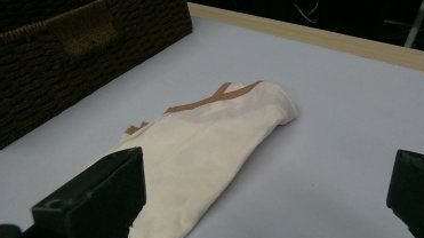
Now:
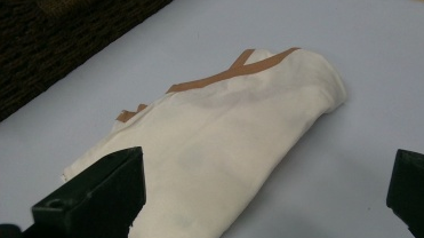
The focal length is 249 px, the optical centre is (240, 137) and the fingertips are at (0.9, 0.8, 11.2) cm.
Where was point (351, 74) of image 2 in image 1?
[301, 99]
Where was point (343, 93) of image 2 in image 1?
[294, 110]
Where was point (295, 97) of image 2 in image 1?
[260, 113]
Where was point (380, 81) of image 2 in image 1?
[320, 104]
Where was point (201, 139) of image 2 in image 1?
[192, 143]
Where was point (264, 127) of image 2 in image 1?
[239, 133]
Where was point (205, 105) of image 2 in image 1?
[194, 121]
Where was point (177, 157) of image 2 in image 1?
[174, 157]
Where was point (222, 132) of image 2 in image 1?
[208, 138]
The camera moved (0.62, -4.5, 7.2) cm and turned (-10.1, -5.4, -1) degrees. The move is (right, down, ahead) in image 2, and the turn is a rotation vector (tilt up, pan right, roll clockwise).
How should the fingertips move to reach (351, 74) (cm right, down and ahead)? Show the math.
In image 1: (301, 99)
Lens distortion: small
With the camera's turn undone = (301, 99) rotated by (10.1, 5.4, 1) degrees = (331, 52)
Shift in y = 52 - 74 = -22 px
Pixels from centre = 52 - 137 = -85 px
Depth = (focal length * move down - pixels from centre * move ahead) / shift = (249 * (-4.5) - (-85) * 7.2) / (-22) = (-1120.5 - (-612)) / (-22) = -508.5 / (-22) = 23.1 cm
Right of the camera = (x - centre x) * depth / focal length = (351 - 240) * 23.1 / 249 = 10.3 cm
Down from the camera = (y - centre y) * depth / focal length = (74 - 137) * 23.1 / 249 = -5.8 cm
From the fingertips = (right, down, depth) - fingertips = (10.3, -5.8, 23.1) - (0.9, 0.8, 11.2) = (9.4, -6.6, 11.9) cm
Between the fingers? no
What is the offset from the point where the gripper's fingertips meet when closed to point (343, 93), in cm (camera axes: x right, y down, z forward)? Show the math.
In image 1: (294, 110)
Lens distortion: small
With the camera's turn undone = (294, 110) rotated by (10.1, 5.4, 1) degrees = (323, 64)
Shift in y = 64 - 93 = -29 px
Pixels from centre = 64 - 137 = -73 px
Depth = (focal length * move down - pixels from centre * move ahead) / shift = (249 * (-4.5) - (-73) * 7.2) / (-29) = (-1120.5 - (-525.6)) / (-29) = -594.9 / (-29) = 20.5 cm
Right of the camera = (x - centre x) * depth / focal length = (343 - 240) * 20.5 / 249 = 8.5 cm
Down from the camera = (y - centre y) * depth / focal length = (93 - 137) * 20.5 / 249 = -3.6 cm
From the fingertips = (right, down, depth) - fingertips = (8.5, -3.6, 20.5) - (0.9, 0.8, 11.2) = (7.6, -4.4, 9.3) cm
Between the fingers? no
